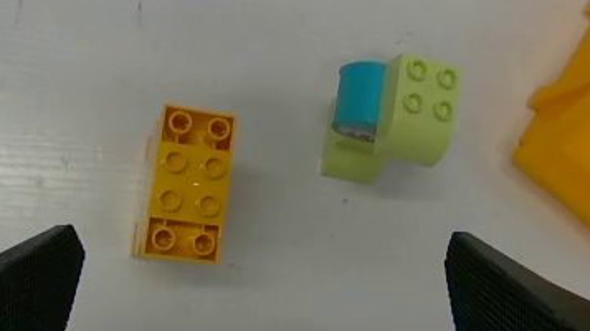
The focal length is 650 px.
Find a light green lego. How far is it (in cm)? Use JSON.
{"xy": [422, 88], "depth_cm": 30.7}
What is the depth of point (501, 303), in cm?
11.3
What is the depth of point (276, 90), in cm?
38.9
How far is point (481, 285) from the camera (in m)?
0.125
